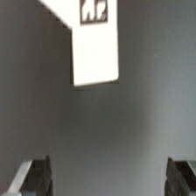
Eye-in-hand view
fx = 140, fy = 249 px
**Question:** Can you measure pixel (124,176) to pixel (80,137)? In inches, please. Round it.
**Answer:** I'd say 2 in.

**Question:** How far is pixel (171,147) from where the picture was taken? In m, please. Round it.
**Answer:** 0.13 m, roughly.

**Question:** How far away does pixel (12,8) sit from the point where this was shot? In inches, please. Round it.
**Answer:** That's 5 in.

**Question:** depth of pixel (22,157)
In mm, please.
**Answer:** Close to 124 mm.

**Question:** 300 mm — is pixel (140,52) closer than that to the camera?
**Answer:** Yes

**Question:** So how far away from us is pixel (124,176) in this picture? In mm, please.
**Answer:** Close to 129 mm.

